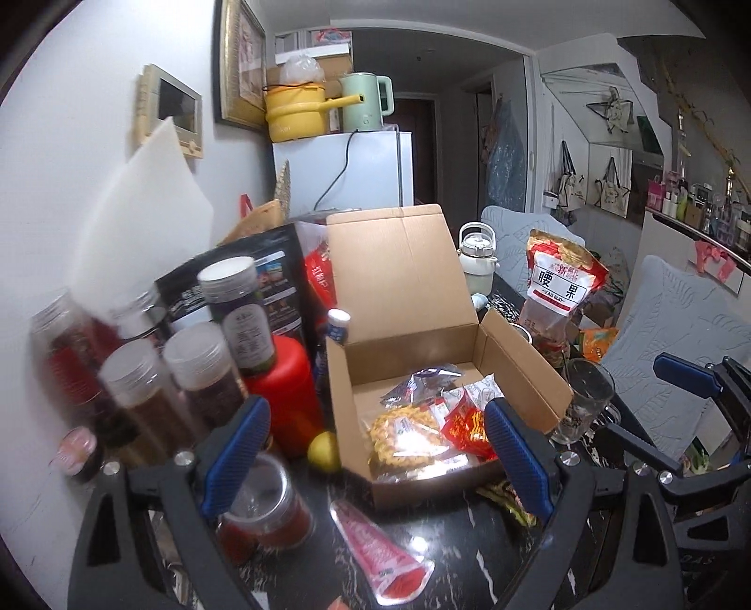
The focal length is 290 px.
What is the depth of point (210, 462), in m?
0.068
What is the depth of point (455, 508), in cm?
28.7
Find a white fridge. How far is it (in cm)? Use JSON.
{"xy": [357, 174], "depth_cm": 95.9}
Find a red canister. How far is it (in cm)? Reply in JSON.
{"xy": [282, 385], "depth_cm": 29.8}
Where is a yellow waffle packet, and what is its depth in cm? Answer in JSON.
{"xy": [404, 430], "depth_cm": 32.1}
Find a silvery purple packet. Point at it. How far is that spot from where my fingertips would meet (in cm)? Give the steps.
Where the fingertips would meet: at (373, 392), depth ~ 13.1 cm
Silvery purple packet: at (423, 383), depth ~ 42.9 cm
Ahead = object depth - fingertip depth = 42.9 - 13.1 = 29.8 cm
Right of the fingertips ~ 7.5 cm
Down from the fingertips ~ 6.5 cm
Distance = sqrt(ahead**2 + right**2 + down**2) = sqrt(29.8**2 + 7.5**2 + 6.5**2) = 31.4 cm
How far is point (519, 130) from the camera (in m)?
1.626
